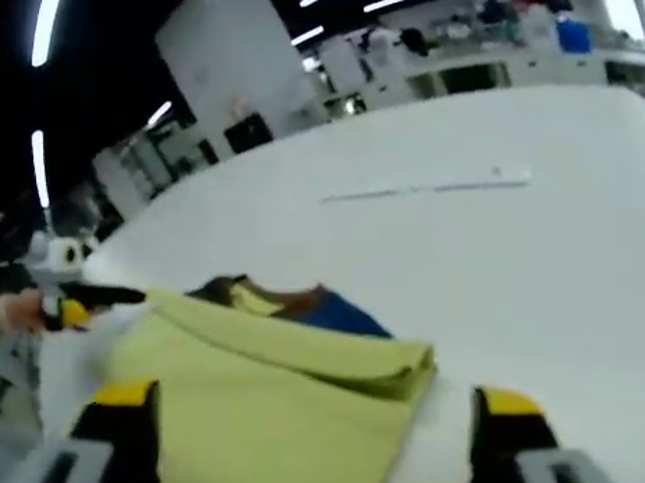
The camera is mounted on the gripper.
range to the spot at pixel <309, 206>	445 millimeters
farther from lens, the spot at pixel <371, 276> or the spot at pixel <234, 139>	the spot at pixel <234, 139>
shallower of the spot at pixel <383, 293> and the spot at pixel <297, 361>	the spot at pixel <297, 361>
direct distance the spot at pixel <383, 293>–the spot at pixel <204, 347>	171 millimeters
